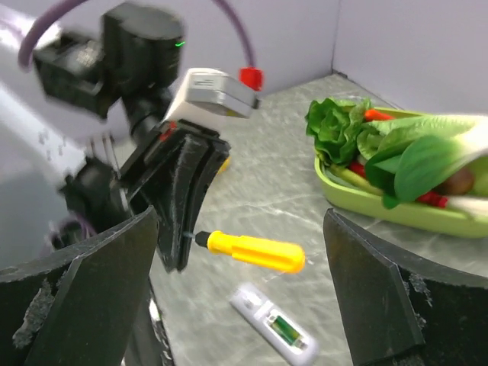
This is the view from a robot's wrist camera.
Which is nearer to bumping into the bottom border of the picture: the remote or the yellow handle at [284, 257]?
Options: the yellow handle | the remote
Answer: the remote
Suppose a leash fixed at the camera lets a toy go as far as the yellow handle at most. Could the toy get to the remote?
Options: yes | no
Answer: no
